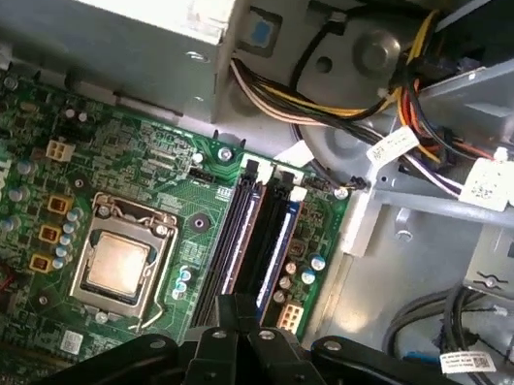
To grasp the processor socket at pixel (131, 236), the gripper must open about 4.8cm.
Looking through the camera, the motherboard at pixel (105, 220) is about 22.3cm away.
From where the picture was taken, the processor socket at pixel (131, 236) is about 22.4cm away.
